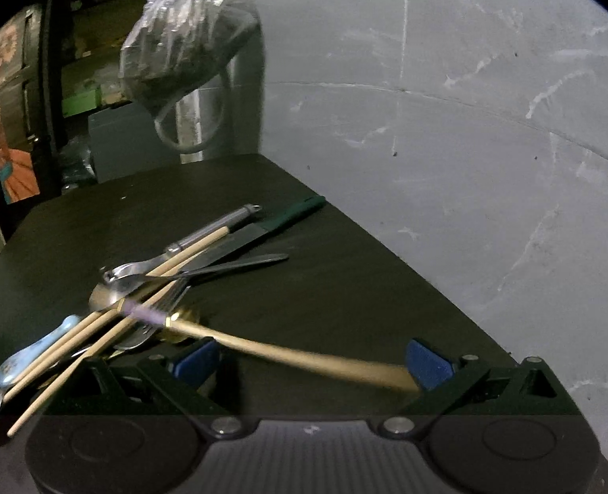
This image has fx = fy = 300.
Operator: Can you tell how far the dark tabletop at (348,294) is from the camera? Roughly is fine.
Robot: It's roughly 8 inches from the lens.
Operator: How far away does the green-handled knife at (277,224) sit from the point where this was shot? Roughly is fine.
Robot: The camera is 11 inches from the green-handled knife at (277,224).
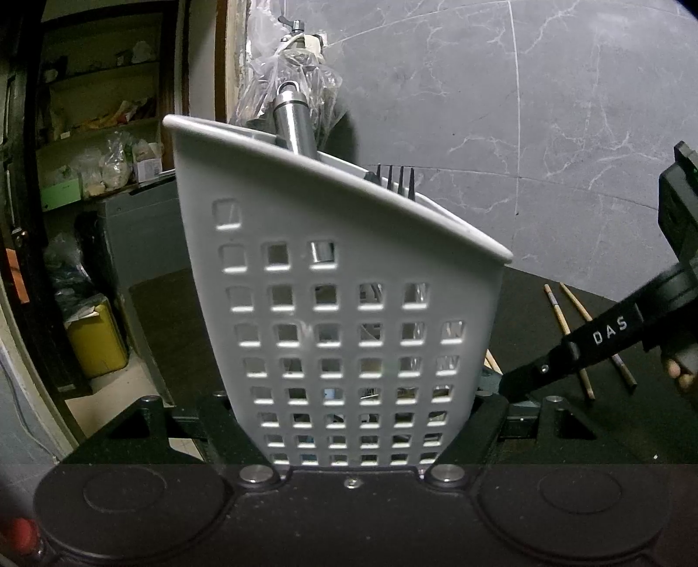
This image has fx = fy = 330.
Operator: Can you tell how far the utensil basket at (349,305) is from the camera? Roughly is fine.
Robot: It's roughly 3 inches from the lens.
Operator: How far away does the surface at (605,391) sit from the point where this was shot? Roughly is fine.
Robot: The camera is 8 inches from the surface at (605,391).
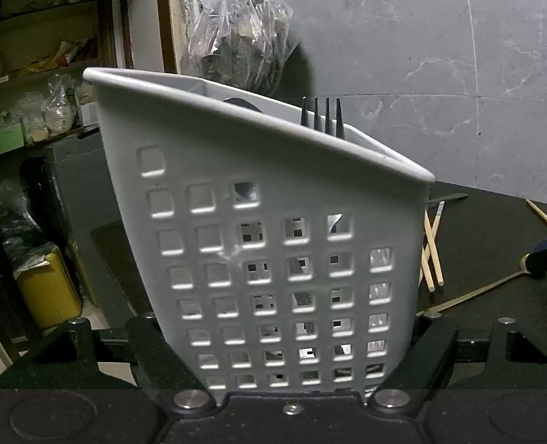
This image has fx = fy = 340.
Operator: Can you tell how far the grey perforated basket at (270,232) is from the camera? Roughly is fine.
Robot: It's roughly 3 inches from the lens.
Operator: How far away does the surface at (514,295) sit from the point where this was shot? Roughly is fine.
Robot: The camera is 9 inches from the surface at (514,295).
